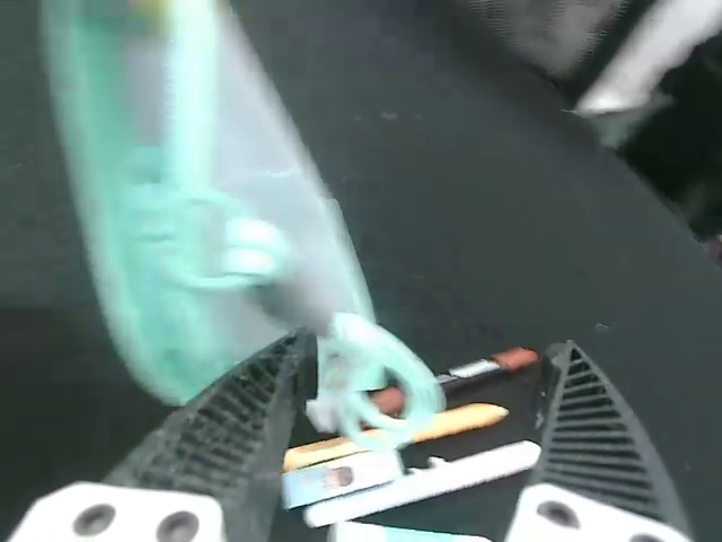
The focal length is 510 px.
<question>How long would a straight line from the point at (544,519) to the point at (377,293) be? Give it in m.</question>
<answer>0.254 m</answer>
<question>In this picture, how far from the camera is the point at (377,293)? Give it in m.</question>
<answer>0.326 m</answer>
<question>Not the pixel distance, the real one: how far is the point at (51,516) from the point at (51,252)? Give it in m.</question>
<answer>0.246 m</answer>
